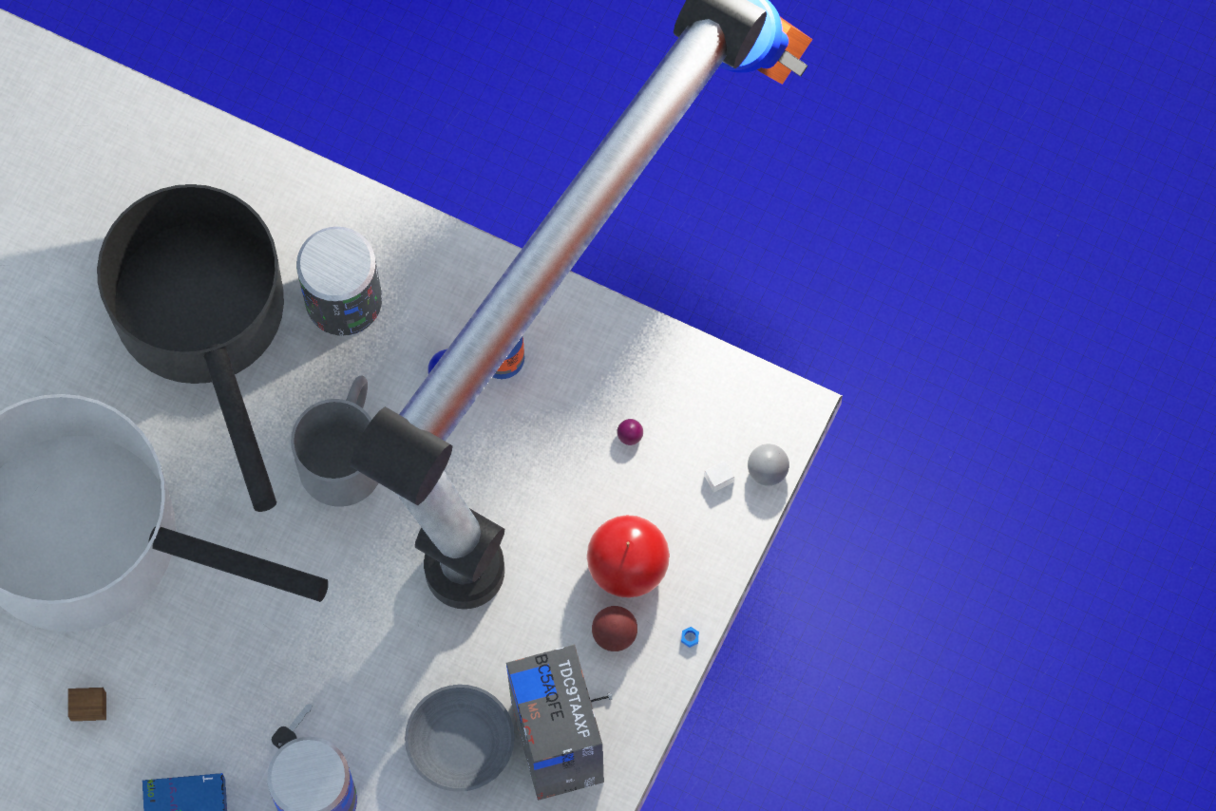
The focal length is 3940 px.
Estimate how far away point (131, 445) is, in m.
3.710
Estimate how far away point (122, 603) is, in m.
3.650
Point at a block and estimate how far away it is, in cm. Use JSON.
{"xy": [86, 704], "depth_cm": 364.2}
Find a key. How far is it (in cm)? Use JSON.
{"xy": [288, 732], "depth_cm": 365.3}
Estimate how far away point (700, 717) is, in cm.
450.4
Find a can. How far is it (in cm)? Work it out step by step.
Location: (311, 777)
Endpoints: (268, 773), (350, 773)
Size in the image = 350 − 268 = 82 px
True size ≈ 7.3 cm
Distance from the camera = focal length × true size / size in the image = 3940 × 7.3 / 82 = 350.8 cm
